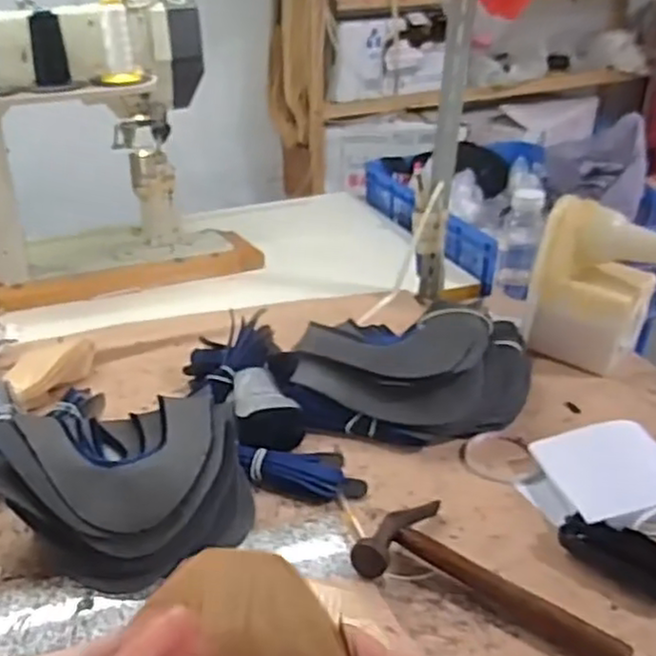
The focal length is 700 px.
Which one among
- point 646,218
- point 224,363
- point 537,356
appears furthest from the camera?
point 646,218

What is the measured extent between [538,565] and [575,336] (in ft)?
1.155

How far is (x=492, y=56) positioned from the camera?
2.472 metres

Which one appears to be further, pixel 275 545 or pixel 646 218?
pixel 646 218

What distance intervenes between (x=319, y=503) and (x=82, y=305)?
57.9cm

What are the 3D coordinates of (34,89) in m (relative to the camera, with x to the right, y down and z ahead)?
(-0.435, -0.350, 0.982)

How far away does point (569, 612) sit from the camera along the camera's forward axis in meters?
0.621

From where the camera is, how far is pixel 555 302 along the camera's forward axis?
94.0 cm

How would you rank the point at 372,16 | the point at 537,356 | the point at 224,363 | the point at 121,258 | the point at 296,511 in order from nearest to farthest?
the point at 296,511
the point at 224,363
the point at 537,356
the point at 121,258
the point at 372,16

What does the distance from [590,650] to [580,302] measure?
455 mm

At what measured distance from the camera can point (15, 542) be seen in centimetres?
66.6

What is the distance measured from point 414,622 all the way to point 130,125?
90.4 centimetres

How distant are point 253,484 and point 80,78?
2.204ft

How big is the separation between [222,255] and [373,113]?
4.329 feet

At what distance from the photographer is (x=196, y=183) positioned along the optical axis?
271.7 cm

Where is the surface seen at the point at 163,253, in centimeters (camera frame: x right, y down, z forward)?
(-29.9, -13.2, 121.2)

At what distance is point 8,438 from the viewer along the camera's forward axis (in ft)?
2.072

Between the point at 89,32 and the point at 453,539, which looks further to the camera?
the point at 89,32

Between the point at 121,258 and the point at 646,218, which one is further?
the point at 646,218

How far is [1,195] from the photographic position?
106.4 centimetres

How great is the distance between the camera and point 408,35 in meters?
2.314

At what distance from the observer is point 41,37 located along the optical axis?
3.155 feet

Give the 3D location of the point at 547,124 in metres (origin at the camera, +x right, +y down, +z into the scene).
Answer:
(0.775, -0.741, 2.701)
